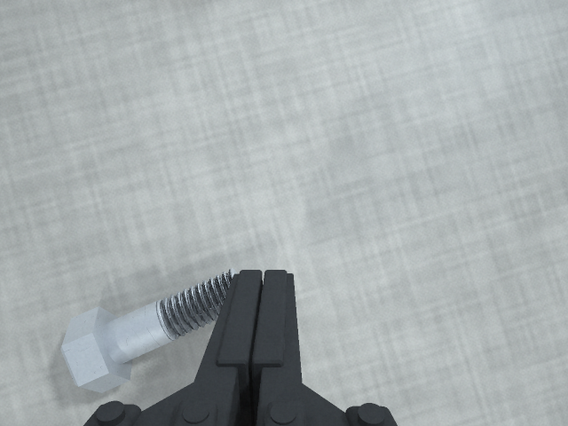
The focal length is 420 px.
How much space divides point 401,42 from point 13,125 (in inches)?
6.30

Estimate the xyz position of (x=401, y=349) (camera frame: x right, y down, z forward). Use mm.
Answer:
(47, 54, 167)

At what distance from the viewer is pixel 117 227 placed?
166 mm

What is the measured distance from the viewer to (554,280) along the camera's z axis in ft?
0.561

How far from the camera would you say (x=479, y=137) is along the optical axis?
0.568 feet

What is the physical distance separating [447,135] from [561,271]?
0.236 feet

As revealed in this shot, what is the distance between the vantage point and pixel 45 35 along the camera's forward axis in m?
0.169

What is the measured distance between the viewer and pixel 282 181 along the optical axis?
6.66 inches

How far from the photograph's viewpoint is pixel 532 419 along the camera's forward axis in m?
0.167

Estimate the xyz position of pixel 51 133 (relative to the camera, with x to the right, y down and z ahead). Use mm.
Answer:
(-92, -32, 167)

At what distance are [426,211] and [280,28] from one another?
9.6 cm

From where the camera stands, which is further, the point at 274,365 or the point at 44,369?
the point at 44,369

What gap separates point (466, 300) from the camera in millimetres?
169

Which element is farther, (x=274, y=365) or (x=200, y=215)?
(x=200, y=215)

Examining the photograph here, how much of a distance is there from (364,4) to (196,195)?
10.5 centimetres

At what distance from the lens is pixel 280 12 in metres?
0.173

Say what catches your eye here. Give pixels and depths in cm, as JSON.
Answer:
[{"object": "bolt", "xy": [137, 333], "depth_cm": 14.4}]
